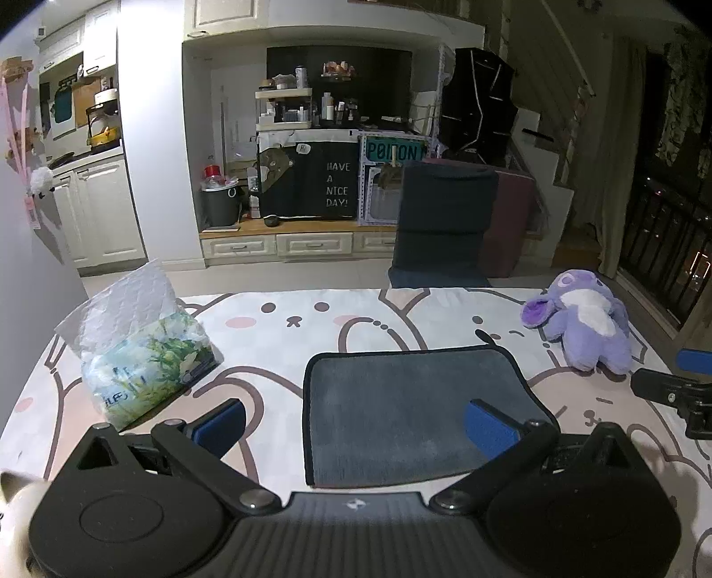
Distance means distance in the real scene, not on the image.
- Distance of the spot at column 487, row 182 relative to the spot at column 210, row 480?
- The straight-line distance between the spot at column 210, row 480 and the spot at column 487, row 182 is 1283 mm.
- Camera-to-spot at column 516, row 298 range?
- The spot at column 516, row 298 appears at a camera distance of 601 mm.
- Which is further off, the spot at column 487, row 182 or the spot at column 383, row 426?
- Between the spot at column 487, row 182 and the spot at column 383, row 426, the one lying at greater depth is the spot at column 487, row 182.
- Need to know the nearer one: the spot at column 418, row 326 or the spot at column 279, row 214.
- Looking at the spot at column 418, row 326 and the spot at column 279, row 214, the camera sits closer to the spot at column 418, row 326.
